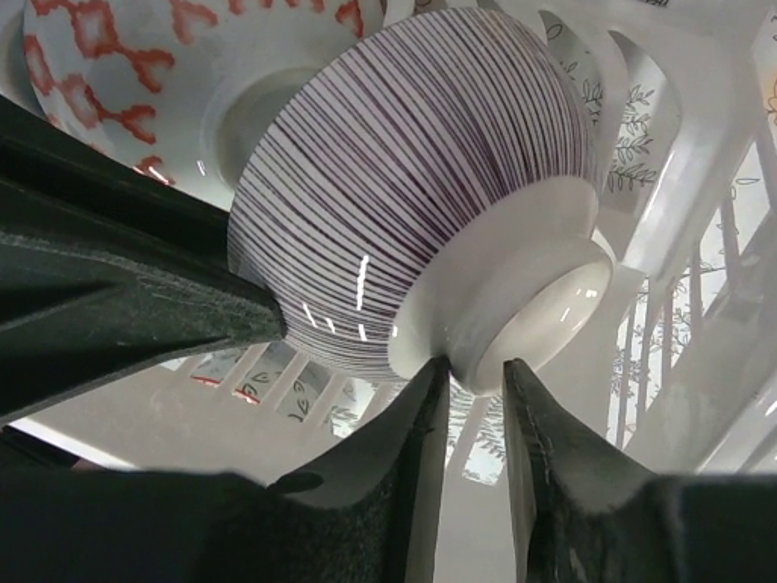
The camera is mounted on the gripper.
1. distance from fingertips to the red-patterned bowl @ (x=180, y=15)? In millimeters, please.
Around 112 mm
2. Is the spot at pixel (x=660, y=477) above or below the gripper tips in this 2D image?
Below
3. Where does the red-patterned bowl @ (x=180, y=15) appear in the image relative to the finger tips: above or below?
Above
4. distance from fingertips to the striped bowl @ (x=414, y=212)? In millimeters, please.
Around 40 mm
